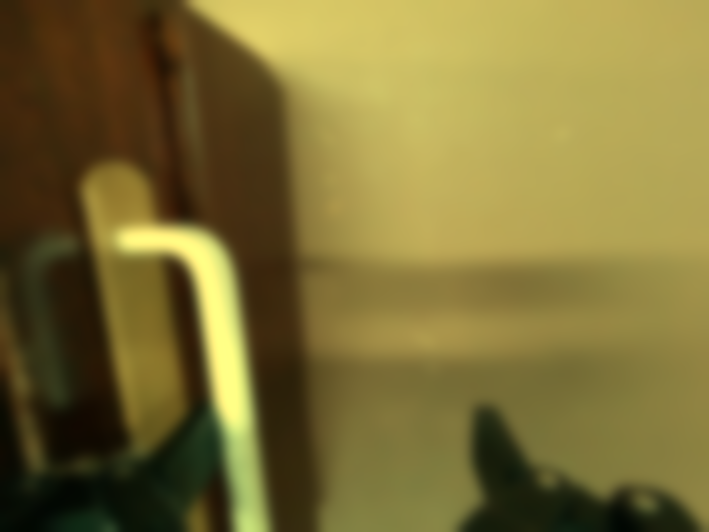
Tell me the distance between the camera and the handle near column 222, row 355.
I'd estimate 5.4 inches.
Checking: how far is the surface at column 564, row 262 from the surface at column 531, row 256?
Straight line: 0.8 inches.
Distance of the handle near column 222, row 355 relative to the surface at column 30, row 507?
I get 2.3 inches.
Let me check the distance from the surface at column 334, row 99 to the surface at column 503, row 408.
About 9.0 inches apart.
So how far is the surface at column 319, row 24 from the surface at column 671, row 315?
Best guess: 10.8 inches.
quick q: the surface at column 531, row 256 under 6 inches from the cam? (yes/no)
No
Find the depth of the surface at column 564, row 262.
10.2 inches.
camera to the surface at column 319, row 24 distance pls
I'd estimate 10.1 inches.
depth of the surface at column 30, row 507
That's 3.8 inches.
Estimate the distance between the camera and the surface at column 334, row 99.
Its depth is about 10.4 inches.
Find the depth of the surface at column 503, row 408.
The camera is 11.2 inches from the surface at column 503, row 408.
